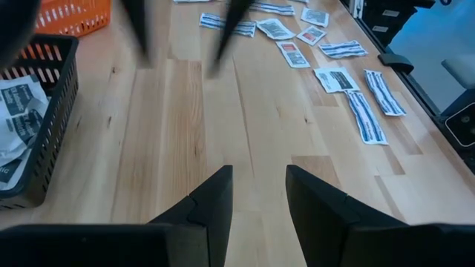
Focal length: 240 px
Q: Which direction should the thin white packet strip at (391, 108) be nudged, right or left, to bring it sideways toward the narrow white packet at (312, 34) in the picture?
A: left
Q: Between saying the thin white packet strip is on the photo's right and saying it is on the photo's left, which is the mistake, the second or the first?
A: the second
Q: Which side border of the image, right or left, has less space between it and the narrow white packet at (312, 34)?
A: right
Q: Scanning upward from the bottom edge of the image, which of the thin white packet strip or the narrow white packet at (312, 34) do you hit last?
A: the narrow white packet
